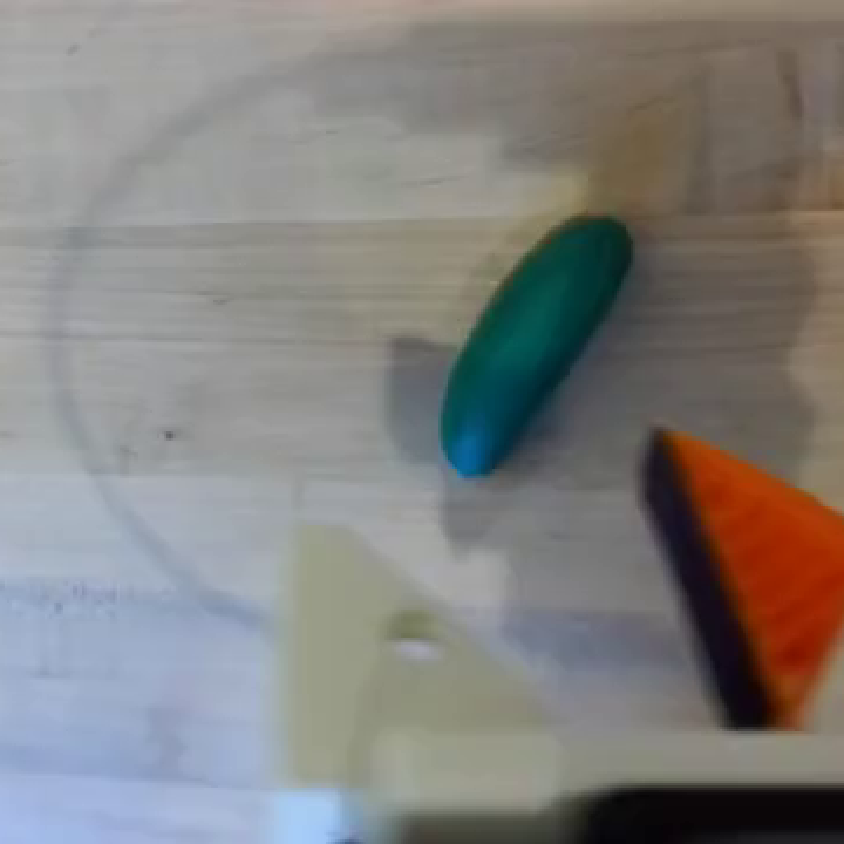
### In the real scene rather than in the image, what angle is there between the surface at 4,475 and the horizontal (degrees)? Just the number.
0

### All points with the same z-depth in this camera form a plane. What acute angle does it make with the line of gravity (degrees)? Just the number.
73

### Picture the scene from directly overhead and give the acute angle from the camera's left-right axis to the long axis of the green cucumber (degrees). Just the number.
57

